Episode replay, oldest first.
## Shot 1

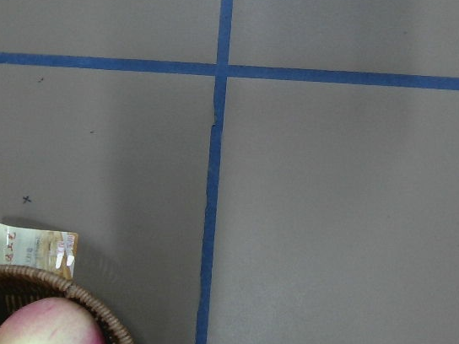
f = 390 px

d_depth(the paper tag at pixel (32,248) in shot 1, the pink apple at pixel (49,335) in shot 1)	2.5in
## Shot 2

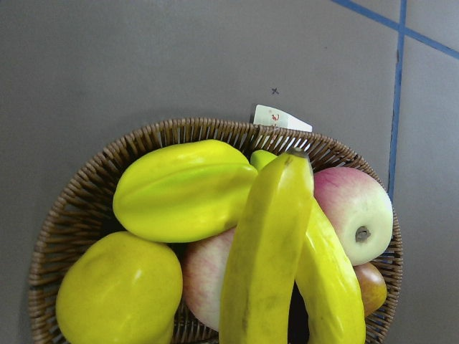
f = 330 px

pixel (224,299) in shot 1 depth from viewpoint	13.3in
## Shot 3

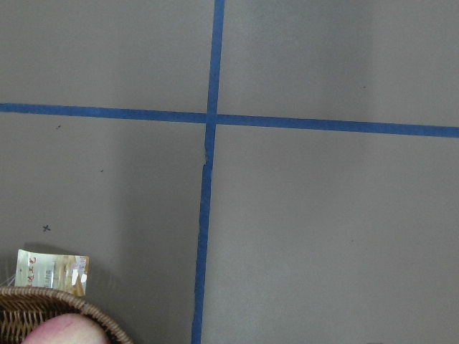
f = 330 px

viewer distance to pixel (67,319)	11.7in
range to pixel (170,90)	13.2in
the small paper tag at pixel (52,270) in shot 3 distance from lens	13.3in
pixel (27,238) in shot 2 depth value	9.3in
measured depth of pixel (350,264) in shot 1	12.7in
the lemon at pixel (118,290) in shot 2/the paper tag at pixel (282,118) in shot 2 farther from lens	The paper tag
